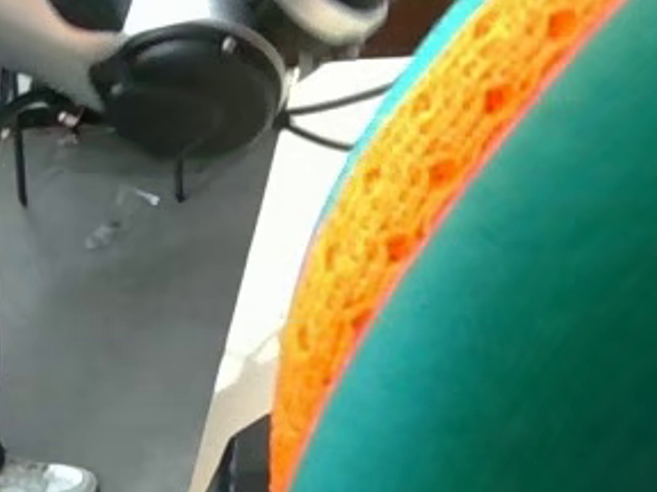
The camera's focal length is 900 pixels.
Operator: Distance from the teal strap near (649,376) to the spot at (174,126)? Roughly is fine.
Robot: 301mm.
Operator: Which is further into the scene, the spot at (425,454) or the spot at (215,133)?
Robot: The spot at (215,133).
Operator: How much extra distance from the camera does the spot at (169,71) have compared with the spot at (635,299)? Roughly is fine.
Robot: 272mm.
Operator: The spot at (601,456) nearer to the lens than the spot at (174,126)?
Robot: Yes.
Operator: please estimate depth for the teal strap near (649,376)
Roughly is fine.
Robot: 48mm.
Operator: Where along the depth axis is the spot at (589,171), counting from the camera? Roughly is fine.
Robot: 48mm.
